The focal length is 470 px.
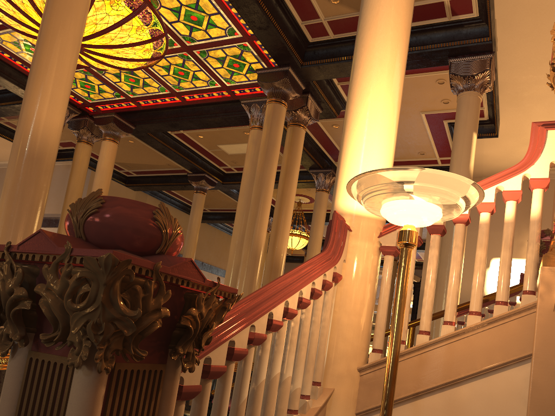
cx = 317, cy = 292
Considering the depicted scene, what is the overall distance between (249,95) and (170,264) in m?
9.32

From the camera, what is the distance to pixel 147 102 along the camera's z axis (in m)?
10.4

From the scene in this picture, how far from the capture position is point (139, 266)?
102cm

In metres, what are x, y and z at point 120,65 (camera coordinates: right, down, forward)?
(-3.49, -4.01, 8.33)

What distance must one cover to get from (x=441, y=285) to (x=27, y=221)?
511 centimetres

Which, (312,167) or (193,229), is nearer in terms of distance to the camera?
(312,167)

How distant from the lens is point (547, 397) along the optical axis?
2206mm

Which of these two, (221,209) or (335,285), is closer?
(335,285)

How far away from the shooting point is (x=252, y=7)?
6.63 m

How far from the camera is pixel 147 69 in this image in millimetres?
9060

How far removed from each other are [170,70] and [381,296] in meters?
8.23

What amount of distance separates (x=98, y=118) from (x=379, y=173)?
10.9 metres

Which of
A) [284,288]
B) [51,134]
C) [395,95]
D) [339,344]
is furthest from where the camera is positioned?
[51,134]

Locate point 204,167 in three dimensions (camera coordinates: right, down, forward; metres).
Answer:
(-3.23, -3.59, 13.55)

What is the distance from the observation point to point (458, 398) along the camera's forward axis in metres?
2.53

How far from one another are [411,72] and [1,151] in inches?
554

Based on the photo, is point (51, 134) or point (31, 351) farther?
point (51, 134)

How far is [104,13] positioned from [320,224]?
6561mm

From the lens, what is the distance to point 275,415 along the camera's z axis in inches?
86.9

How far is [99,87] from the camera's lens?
10050 millimetres

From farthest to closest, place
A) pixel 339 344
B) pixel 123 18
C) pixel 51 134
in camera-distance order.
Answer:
pixel 123 18, pixel 51 134, pixel 339 344

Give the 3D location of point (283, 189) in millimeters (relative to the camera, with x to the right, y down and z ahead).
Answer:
(-592, -1872, 8639)

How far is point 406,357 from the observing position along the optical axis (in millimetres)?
2629
